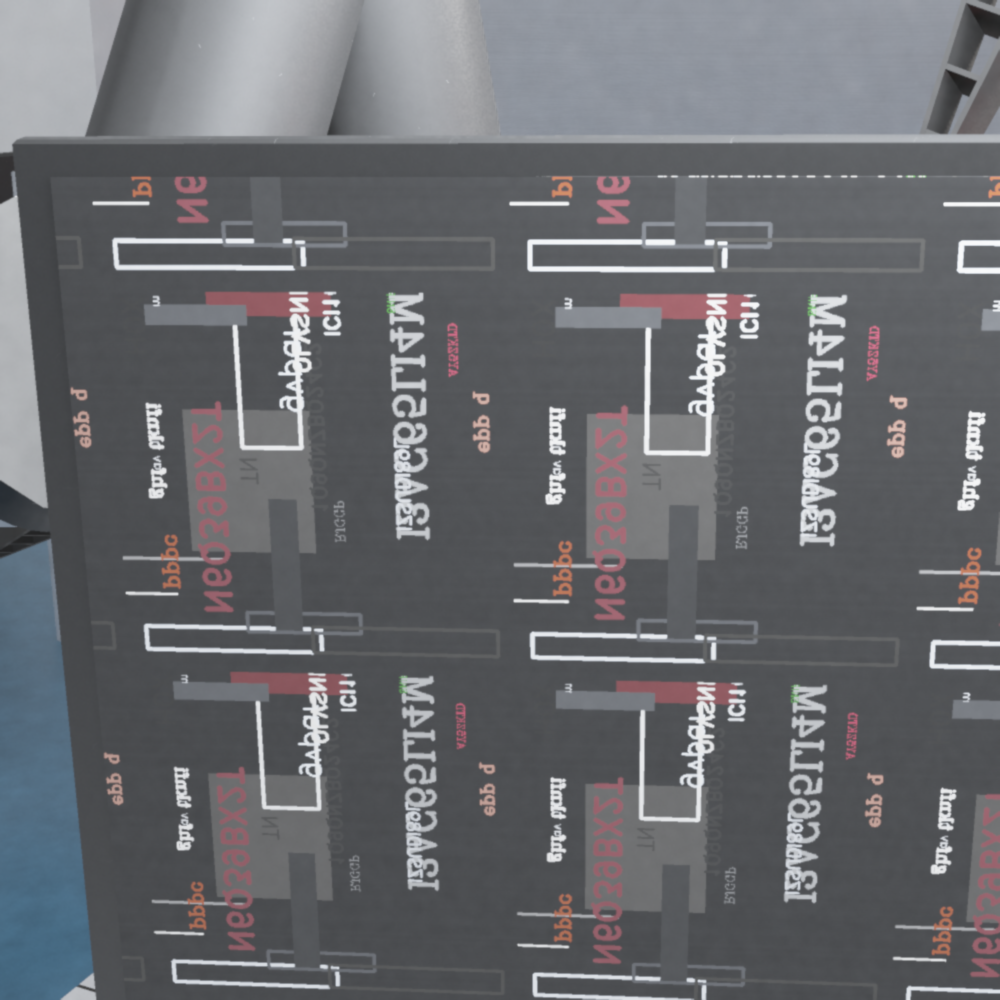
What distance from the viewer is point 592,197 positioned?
1.401 feet

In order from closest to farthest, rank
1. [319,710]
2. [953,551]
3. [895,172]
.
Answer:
[895,172] < [953,551] < [319,710]

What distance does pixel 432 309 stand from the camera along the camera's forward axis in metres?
0.439

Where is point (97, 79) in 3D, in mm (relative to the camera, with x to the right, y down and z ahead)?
(-801, -837, 3531)

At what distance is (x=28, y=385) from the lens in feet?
1.722

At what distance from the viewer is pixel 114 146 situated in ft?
1.422

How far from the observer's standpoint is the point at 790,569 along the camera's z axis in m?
0.453

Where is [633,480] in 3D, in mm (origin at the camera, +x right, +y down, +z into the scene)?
(34, -5, 449)

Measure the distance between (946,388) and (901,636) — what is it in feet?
0.218

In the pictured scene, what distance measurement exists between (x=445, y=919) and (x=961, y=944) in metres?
0.141

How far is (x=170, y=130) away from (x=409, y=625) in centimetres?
17.7

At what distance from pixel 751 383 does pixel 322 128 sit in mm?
197

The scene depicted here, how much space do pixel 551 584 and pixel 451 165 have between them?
0.110 m

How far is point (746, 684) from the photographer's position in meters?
0.464

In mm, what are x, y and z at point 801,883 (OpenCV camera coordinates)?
(82, 104, 481)

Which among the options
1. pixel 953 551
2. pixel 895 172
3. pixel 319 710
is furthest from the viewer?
pixel 319 710

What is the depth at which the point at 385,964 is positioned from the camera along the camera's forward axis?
0.500m

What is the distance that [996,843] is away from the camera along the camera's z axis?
1.551 ft

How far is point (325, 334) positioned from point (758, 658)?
0.139 m

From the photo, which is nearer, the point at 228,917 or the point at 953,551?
the point at 953,551

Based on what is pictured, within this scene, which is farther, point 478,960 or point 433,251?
point 478,960

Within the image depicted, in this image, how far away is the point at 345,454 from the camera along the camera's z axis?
453mm
